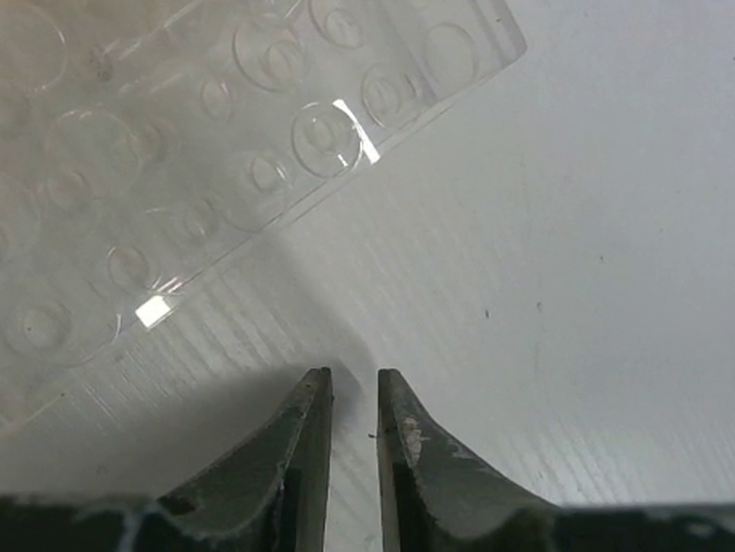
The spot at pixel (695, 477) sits 22 cm from the camera.
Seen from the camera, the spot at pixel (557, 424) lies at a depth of 19 cm.
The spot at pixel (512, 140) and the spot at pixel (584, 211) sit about 4 cm from each other.
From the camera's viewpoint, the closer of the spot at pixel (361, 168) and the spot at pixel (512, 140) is the spot at pixel (361, 168).
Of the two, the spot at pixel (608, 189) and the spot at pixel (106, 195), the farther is the spot at pixel (608, 189).
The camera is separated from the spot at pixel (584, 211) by 20 cm.
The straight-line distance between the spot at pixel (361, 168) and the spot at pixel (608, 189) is 10 cm.
